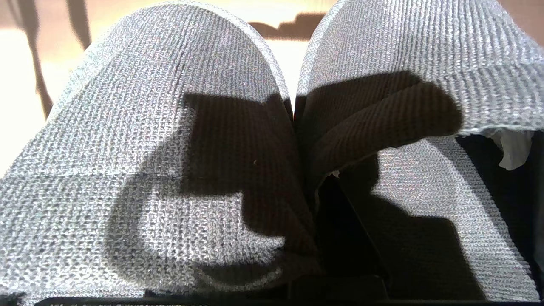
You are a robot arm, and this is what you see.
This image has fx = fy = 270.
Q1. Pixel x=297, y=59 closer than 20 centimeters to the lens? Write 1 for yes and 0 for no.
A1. 0

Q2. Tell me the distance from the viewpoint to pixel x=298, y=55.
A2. 41.5 centimeters

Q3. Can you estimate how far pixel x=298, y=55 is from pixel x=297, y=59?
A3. 0.6 centimeters

